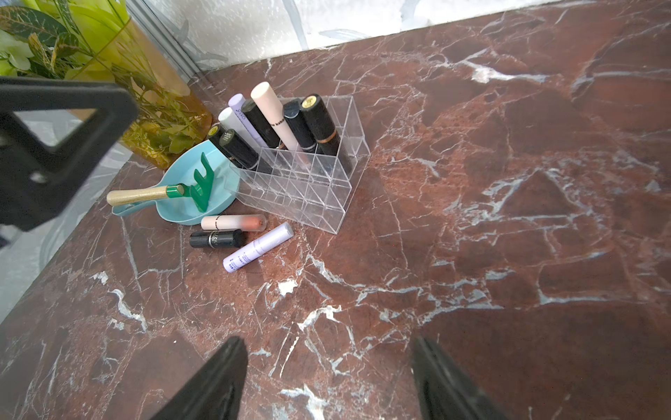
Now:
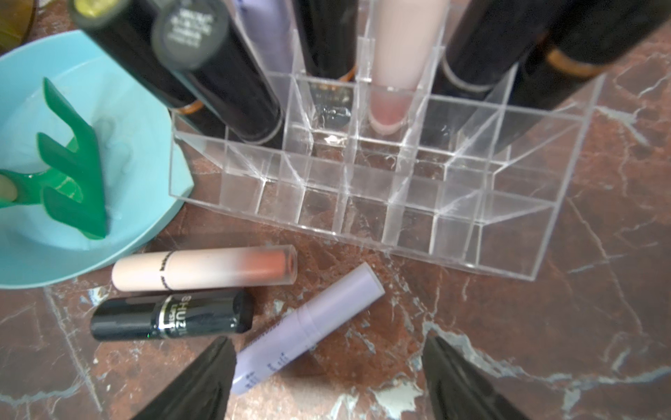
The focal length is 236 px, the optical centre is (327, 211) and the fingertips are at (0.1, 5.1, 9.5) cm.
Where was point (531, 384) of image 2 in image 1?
[345, 287]
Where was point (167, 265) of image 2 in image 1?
[218, 219]
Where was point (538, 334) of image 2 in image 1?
[355, 263]
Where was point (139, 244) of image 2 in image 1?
[213, 213]
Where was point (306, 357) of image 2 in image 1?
[256, 264]
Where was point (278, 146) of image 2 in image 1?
[255, 169]
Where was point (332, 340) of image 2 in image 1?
[268, 258]
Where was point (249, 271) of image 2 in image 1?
[244, 223]
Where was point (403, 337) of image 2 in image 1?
[297, 260]
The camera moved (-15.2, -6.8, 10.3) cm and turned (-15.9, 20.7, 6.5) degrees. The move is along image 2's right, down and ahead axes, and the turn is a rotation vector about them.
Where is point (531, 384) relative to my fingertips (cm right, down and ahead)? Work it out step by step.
Same point in image 1: (345, 287)
Lens distortion: small
Without the rotation = (345, 287) rotated by (15.9, -20.7, -6.5) degrees = (264, 222)
Parallax in x = 264 - 531 = -267 px
Pixels from centre = 264 - 327 = -63 px
Depth = (focal length * move right - pixels from centre * move ahead) / parallax = (236 * (-15.2) - (-63) * 10.3) / (-267) = (-3587.2 - (-648.9)) / (-267) = -2938.3 / (-267) = 11.0 cm
Right of the camera: about 9.5 cm
Down from the camera: about 7.5 cm
From the fingertips = (right, down, depth) - fingertips = (9.5, 7.5, 11.0) - (0.1, 5.1, 9.5) = (9.4, 2.4, 1.5) cm
Between the fingers? no
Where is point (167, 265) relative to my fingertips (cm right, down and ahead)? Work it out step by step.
Same point in image 1: (218, 219)
Lens distortion: small
Without the rotation = (218, 219) rotated by (15.9, -20.7, -6.5) degrees = (80, 167)
Parallax in y = 167 - 265 = -98 px
Pixels from centre = 167 - 211 = -44 px
Depth = (focal length * move down - pixels from centre * move ahead) / parallax = (236 * (-6.8) - (-44) * 10.3) / (-98) = (-1604.8 - (-453.2)) / (-98) = -1151.6 / (-98) = 11.8 cm
Right of the camera: about -8.0 cm
Down from the camera: about 2.5 cm
From the fingertips = (right, down, depth) - fingertips = (-8.0, 2.5, 11.8) - (0.1, 5.1, 9.5) = (-8.1, -2.6, 2.3) cm
Between the fingers? no
